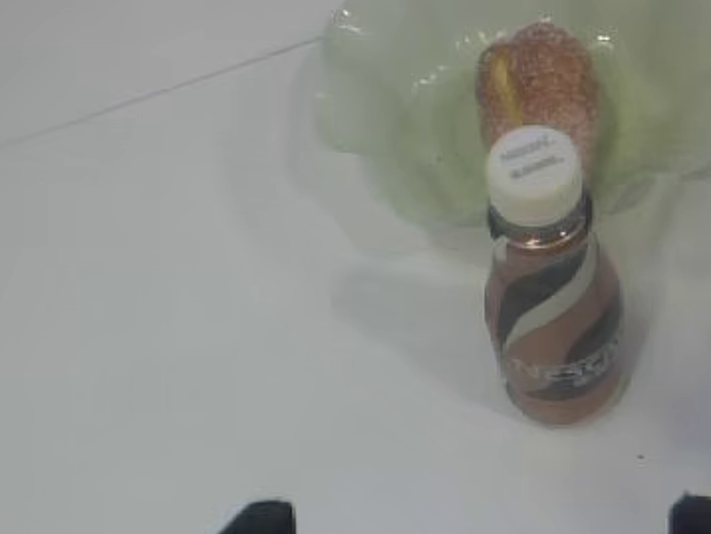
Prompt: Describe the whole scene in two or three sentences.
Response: A bottle of brown drink with a dark and light swirl design stands upright on a plain white surface. Behind it is a glossy, pale green dish with a wavy rim, holding a rough-looking reddish-brown item with a yellow streak. Dark tips, likely the gripper's fingers, show at the bottom edge of the view.

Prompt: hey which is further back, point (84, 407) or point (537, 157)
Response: point (84, 407)

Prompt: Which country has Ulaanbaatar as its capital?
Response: Ulaanbaatar is the capital of Mongolia.

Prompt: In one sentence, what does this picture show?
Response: A small brown bottle with a pale cap stands on a white surface in front of a pale green, wavy-edged dish holding a reddish-brown object.

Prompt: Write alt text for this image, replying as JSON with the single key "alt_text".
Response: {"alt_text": "Brown bottle with a swirled label and pale cap on a white surface, beside a pale green scalloped dish"}

